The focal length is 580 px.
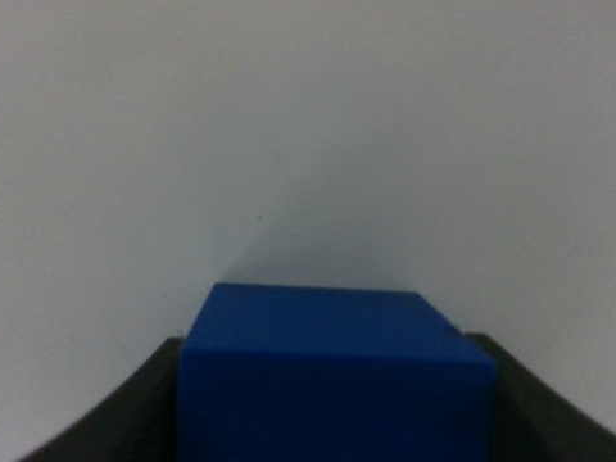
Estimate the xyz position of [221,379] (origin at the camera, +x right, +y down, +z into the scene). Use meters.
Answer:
(-0.015, 0.025, 0.096)

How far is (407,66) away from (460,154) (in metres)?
0.03

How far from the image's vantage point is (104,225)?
138mm

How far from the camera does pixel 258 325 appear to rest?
0.11 m

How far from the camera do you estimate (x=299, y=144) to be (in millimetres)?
140

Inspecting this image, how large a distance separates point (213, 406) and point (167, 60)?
8.2 centimetres

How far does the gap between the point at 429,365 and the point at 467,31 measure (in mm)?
84

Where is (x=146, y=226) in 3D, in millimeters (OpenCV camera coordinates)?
(-39, -1, 139)

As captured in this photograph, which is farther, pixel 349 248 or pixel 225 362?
pixel 349 248

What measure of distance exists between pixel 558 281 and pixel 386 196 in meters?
0.05

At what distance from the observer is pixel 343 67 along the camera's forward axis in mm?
139

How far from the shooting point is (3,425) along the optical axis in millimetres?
140

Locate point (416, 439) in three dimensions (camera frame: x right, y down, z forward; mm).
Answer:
(18, 35, 99)

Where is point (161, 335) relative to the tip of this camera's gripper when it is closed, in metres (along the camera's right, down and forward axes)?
(-0.038, -0.007, 0.022)

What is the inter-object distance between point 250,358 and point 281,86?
70 mm

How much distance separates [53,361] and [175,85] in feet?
0.24

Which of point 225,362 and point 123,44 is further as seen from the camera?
point 123,44

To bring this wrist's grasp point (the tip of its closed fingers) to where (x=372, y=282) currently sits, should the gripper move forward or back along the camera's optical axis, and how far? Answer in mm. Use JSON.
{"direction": "forward", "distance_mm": 25}

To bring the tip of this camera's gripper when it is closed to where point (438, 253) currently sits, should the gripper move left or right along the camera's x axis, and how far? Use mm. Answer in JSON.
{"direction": "right", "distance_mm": 30}

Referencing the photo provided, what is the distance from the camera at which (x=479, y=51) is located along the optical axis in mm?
141

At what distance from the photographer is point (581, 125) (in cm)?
14.4

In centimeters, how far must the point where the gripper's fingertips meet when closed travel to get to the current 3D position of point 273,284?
3.2

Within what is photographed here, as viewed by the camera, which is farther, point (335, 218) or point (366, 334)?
point (335, 218)

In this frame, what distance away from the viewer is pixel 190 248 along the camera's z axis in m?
0.14

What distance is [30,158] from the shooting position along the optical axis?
0.444ft
